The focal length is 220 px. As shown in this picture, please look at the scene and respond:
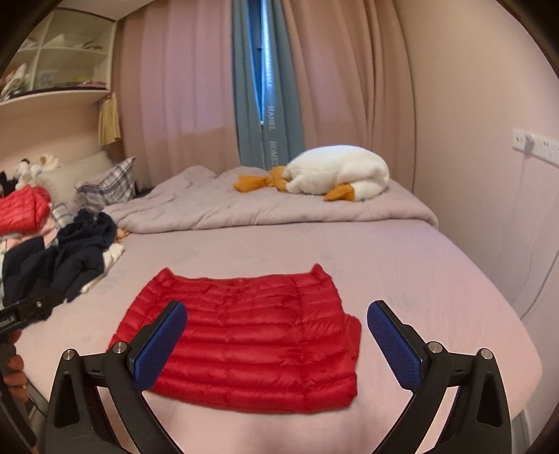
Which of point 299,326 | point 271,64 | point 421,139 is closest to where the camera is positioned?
point 299,326

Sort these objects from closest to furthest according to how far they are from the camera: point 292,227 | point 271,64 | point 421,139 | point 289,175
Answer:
point 292,227
point 289,175
point 271,64
point 421,139

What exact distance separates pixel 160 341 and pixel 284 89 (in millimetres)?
1483

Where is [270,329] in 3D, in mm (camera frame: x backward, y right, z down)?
(-298, -13, 132)

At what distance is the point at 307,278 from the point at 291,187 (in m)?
0.598

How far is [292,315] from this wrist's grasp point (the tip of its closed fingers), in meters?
0.210

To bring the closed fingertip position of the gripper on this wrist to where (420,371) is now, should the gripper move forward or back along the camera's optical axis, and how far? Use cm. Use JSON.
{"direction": "back", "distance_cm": 7.4}

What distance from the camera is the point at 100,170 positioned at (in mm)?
1135

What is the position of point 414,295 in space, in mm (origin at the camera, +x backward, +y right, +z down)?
(-418, 317, 130)

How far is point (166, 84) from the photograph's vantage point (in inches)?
44.81

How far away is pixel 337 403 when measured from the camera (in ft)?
0.698

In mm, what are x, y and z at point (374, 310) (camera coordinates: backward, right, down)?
(-100, 50, 37)

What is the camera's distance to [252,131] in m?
1.317

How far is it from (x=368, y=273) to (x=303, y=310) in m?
0.271

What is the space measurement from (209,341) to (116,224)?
0.913 meters

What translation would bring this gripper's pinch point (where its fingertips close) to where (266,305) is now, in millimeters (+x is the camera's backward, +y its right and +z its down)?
(-213, -22, 72)

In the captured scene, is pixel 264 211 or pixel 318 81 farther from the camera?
pixel 318 81

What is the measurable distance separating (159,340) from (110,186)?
4.616 feet

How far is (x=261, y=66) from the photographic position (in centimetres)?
110.2

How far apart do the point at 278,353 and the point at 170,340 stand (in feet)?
0.721

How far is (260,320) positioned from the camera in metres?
0.314

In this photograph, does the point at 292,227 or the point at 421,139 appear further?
the point at 421,139

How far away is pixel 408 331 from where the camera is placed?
0.075 m

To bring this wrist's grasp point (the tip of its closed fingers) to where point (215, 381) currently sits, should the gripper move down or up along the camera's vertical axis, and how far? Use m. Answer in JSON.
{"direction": "down", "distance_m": 0.157}

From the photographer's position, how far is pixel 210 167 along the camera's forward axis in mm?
1477

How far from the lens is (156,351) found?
0.072m

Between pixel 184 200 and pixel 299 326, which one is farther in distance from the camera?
pixel 184 200
